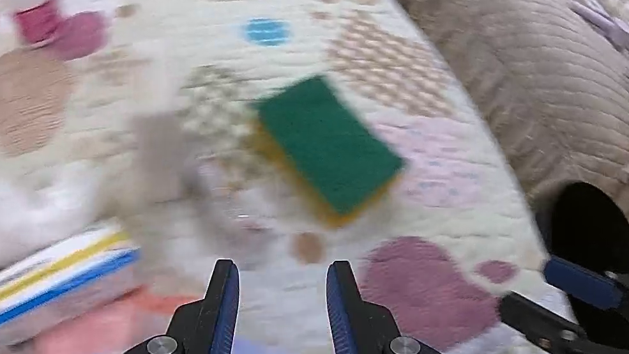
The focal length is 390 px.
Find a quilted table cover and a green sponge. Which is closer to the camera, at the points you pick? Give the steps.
Quilted table cover: at (184, 44), depth: about 32.1 cm
Green sponge: at (328, 146), depth: about 25.5 cm
Comparison: 25.5 < 32.1
Closer to the camera: green sponge
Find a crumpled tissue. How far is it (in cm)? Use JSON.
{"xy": [25, 210], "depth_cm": 19.3}
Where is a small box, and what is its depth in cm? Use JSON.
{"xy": [44, 287], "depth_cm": 16.8}
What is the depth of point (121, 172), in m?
0.251
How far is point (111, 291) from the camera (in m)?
0.185
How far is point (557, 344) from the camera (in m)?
0.140
